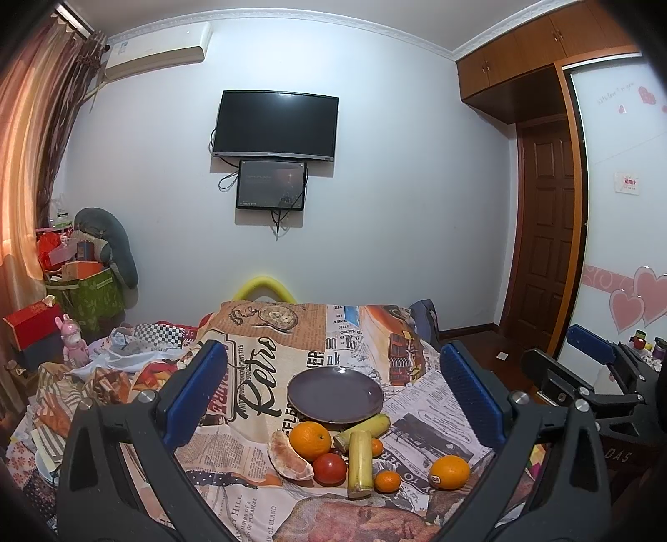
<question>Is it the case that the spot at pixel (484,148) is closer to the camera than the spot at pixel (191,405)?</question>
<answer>nope</answer>
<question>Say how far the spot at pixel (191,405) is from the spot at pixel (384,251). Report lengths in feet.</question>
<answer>around 5.5 feet</answer>
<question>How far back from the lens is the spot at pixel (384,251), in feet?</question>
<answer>around 5.5 feet</answer>
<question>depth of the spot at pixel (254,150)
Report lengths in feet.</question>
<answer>around 4.3 feet</answer>
